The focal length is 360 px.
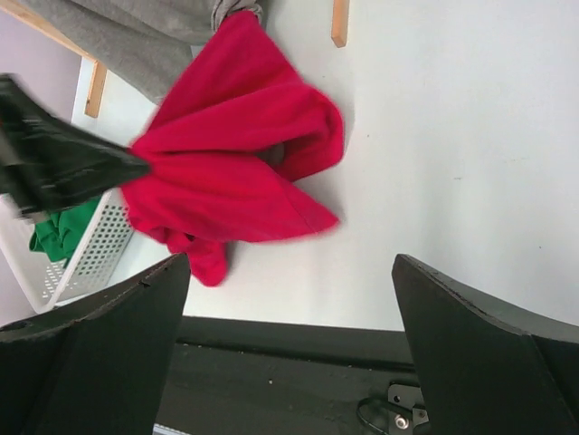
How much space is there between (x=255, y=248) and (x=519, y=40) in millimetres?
396

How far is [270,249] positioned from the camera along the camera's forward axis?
48.6cm

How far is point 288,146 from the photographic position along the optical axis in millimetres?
469

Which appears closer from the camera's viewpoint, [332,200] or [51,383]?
[51,383]

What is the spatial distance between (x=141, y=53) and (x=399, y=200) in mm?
444

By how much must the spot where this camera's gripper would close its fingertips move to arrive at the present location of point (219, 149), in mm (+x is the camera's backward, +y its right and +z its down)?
(-211, -74, -89)

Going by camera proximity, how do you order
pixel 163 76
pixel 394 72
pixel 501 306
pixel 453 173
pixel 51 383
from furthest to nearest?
pixel 163 76
pixel 394 72
pixel 453 173
pixel 501 306
pixel 51 383

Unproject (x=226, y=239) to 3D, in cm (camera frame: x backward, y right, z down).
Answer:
(-40.8, -7.7, 2.3)

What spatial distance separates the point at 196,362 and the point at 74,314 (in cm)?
47.4

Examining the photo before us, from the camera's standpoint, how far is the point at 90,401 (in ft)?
0.26

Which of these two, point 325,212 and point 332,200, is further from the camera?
point 332,200

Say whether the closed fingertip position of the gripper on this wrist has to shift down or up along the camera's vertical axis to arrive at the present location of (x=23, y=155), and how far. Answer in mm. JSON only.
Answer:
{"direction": "up", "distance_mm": 65}

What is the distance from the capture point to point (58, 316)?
83 millimetres

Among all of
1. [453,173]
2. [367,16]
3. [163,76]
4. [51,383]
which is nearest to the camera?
[51,383]

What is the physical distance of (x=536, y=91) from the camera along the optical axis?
35.8cm

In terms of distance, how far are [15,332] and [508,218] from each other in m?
0.39

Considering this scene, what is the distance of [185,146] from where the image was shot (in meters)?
0.34

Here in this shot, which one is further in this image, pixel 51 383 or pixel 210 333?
pixel 210 333

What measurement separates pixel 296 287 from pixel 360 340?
0.10 m

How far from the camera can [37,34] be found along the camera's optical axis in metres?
0.85

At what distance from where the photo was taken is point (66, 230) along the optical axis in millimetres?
598

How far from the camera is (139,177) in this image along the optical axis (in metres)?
0.32

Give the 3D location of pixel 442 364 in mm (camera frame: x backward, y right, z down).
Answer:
(-102, 43, 42)

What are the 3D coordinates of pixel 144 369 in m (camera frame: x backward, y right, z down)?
(-0.105, -0.045, 0.045)

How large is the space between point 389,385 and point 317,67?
0.42 m

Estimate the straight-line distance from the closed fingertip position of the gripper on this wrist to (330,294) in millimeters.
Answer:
295

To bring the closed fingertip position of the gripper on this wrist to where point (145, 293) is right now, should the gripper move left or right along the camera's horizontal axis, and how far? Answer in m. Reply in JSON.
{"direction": "left", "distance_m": 0.044}
